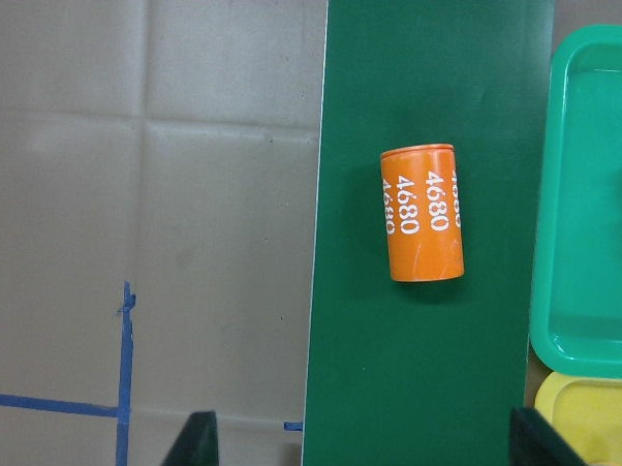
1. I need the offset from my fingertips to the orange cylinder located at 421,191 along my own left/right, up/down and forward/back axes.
4.5 cm right, 8.0 cm up, 13.5 cm forward.
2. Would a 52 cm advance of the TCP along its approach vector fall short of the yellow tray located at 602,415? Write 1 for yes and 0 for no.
0
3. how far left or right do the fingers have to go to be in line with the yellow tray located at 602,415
21.5 cm right.
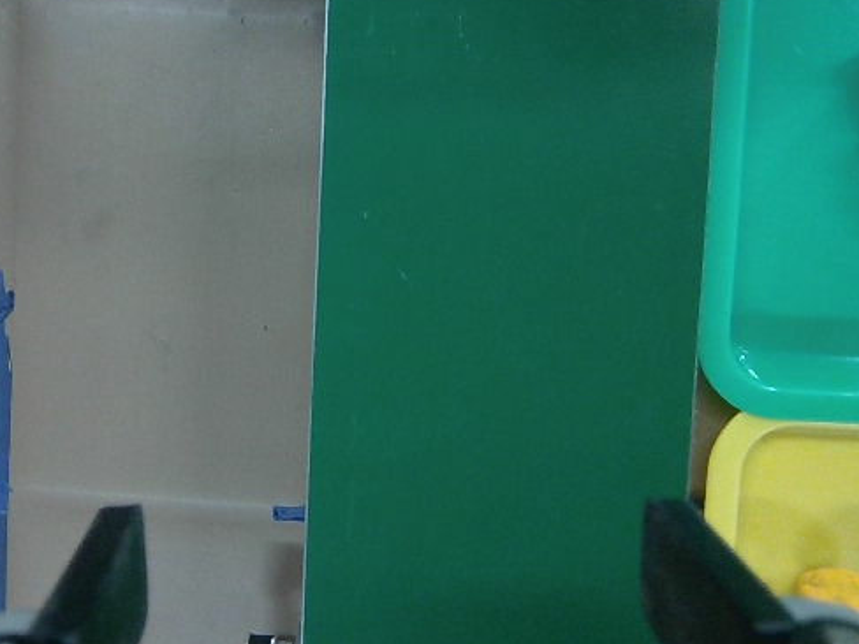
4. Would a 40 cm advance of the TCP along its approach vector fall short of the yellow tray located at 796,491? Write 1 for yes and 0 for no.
0
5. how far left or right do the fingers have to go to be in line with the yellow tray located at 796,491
20.8 cm right.
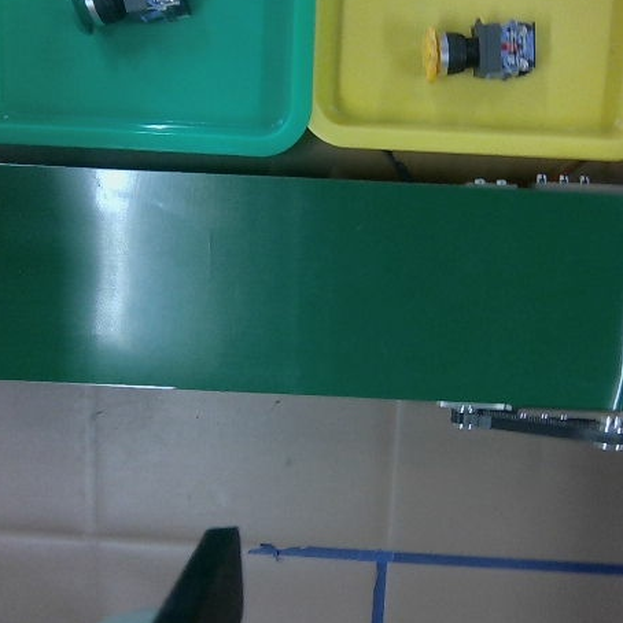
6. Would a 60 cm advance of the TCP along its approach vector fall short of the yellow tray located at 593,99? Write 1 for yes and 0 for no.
0
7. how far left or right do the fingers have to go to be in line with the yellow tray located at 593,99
14.4 cm right.
